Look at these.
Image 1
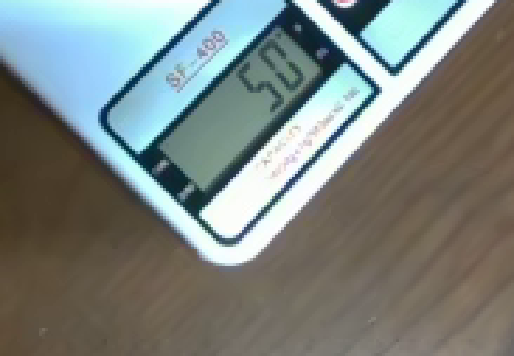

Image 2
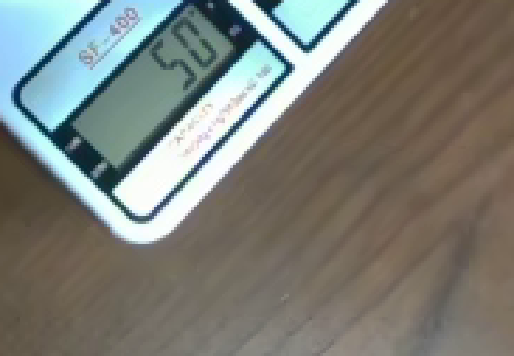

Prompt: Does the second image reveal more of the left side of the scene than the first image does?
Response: no

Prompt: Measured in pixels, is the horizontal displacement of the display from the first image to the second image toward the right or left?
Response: left

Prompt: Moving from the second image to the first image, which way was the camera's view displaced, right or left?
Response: left

